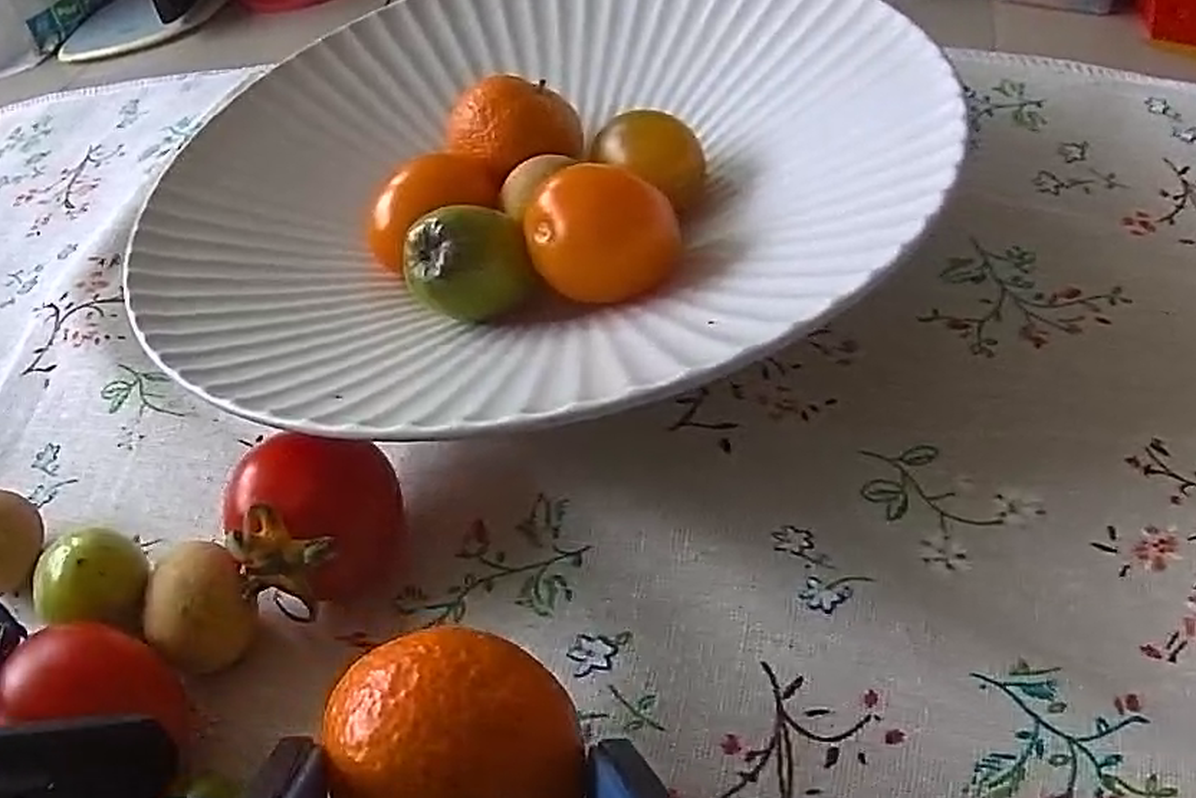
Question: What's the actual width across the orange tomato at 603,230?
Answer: ~3.4 cm.

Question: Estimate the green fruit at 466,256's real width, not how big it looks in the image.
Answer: ~2.8 cm.

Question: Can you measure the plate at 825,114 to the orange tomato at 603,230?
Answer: ~7.4 cm.

